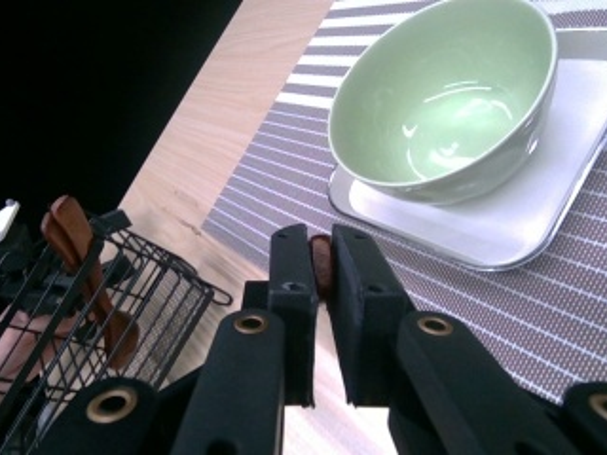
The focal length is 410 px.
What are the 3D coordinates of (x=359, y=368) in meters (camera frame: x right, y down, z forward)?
(0.010, 0.027, 0.078)

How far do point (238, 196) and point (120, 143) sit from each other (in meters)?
0.63

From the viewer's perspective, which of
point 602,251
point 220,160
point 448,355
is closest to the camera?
point 448,355

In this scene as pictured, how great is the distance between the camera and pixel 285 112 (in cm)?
40.9

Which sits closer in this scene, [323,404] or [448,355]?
[448,355]

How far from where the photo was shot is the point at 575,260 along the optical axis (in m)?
0.21

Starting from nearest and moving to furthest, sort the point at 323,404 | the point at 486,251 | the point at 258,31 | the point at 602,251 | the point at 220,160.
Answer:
the point at 602,251 < the point at 486,251 < the point at 323,404 < the point at 220,160 < the point at 258,31

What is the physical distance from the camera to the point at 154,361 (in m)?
0.37

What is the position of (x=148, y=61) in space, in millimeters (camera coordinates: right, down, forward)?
(-330, -355, 857)

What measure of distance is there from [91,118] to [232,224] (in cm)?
64.1

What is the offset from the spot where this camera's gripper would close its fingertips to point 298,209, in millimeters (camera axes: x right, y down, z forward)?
(-6, -21, 231)

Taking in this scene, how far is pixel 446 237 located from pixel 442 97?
3.82 inches

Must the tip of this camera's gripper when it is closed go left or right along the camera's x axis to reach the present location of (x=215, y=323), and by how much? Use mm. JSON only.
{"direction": "left", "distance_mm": 77}

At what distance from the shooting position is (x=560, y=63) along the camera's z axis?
25.8 cm

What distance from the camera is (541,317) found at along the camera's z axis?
0.21m

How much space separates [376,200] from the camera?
0.30 m

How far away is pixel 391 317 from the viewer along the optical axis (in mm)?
75

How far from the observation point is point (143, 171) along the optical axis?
551mm

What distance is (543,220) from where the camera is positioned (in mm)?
228

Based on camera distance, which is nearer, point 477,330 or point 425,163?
point 477,330

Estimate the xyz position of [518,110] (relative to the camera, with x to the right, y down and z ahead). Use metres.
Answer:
(0.126, -0.069, 0.250)

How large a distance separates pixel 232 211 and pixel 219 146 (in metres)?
0.10

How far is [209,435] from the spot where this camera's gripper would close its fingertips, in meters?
0.07

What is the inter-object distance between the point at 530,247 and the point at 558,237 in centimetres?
1.4

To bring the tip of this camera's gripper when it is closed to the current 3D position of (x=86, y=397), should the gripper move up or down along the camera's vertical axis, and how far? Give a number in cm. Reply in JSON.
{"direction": "down", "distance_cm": 1.7}

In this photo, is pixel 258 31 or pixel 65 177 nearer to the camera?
pixel 258 31

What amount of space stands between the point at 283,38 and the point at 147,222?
0.27 meters
